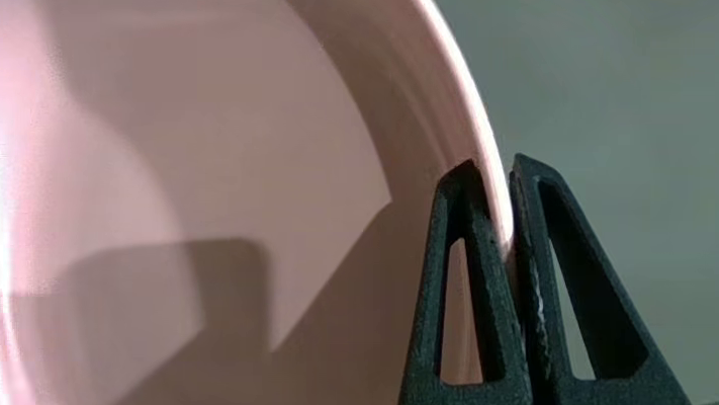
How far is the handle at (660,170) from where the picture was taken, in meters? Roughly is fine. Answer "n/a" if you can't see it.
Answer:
n/a
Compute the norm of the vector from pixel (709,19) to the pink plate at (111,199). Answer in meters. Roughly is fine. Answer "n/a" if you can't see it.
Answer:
0.25 m.
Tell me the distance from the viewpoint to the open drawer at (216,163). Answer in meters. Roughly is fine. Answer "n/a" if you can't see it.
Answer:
n/a
